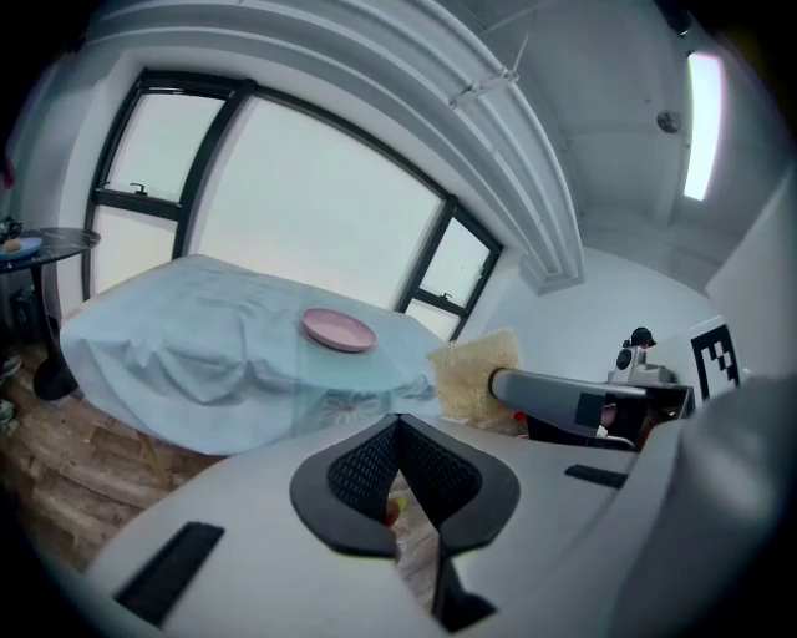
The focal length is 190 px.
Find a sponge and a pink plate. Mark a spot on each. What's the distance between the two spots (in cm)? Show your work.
Sponge: at (463, 369), depth ≈ 14.4 cm
Pink plate: at (333, 329), depth ≈ 61.0 cm
Difference in the image plane ≈ 27.0 cm
Depth difference = 61.0 - 14.4 = 46.6 cm
Total distance = √(difference in the image plane² + depth difference²) = √(27.0² + 46.6²) = 53.9 cm
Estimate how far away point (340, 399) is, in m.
0.381
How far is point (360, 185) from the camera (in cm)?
111.8
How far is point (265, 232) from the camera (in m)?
0.992
